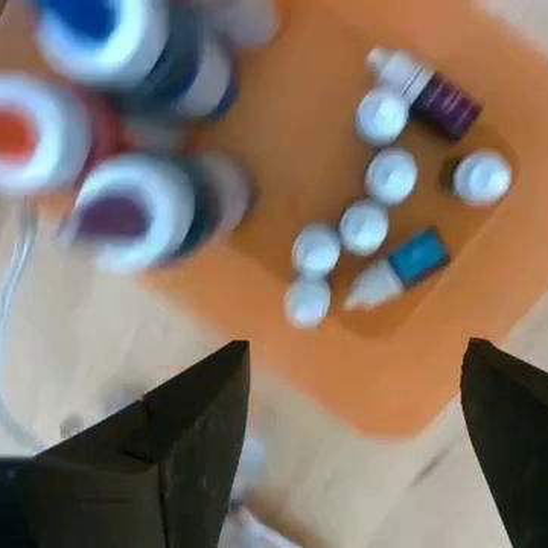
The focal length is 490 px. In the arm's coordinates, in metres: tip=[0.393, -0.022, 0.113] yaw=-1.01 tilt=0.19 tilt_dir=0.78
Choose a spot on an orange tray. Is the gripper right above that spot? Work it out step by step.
Orange tray: pixel (535, 169)
Spot straight below the gripper: (331, 298)
Offset right in the picture ≈ 0.087 m
Offset up in the picture ≈ 0.049 m
Picture right, in the arm's axes = (cos(yaw), sin(yaw)) = (cos(-1.01), sin(-1.01)) = (0.532, -0.847)
Picture up, in the arm's axes = (-sin(yaw), cos(yaw)) = (0.847, 0.532)
Move = offset right · picture right + offset up · picture up = 0.087 · (0.532, -0.847) + 0.049 · (0.847, 0.532) = (0.088, -0.048) m
Target = tip + move = (0.393, -0.022) + (0.088, -0.048) = (0.481, -0.070) m
Length of the move = √(0.088² + (-0.048)²) = 0.100 m
Lined up (within 0.02 m)? 0.100 ≥ 0.02, so no
